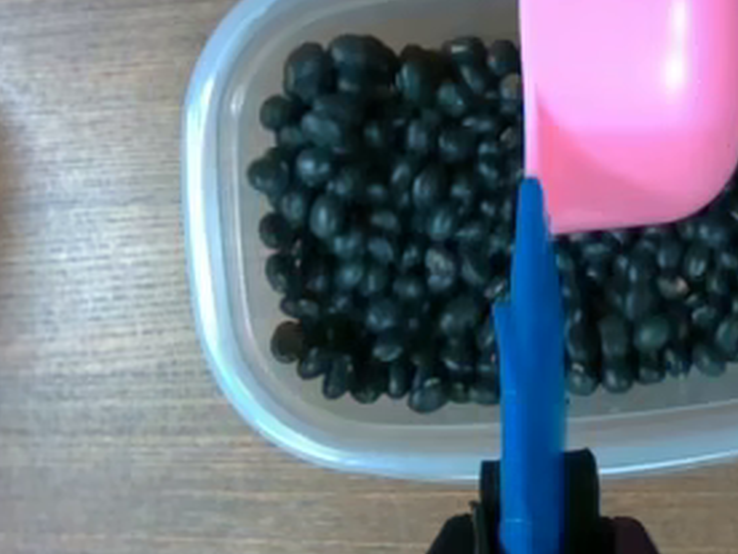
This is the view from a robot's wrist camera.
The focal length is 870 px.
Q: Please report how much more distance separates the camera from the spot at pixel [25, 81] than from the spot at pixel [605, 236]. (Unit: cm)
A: 8.0 cm
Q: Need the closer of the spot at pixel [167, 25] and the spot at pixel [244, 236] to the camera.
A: The spot at pixel [244, 236]
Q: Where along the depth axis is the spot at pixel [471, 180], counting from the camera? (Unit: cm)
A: 21.8 cm
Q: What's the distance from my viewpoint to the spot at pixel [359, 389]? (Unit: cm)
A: 21.5 cm
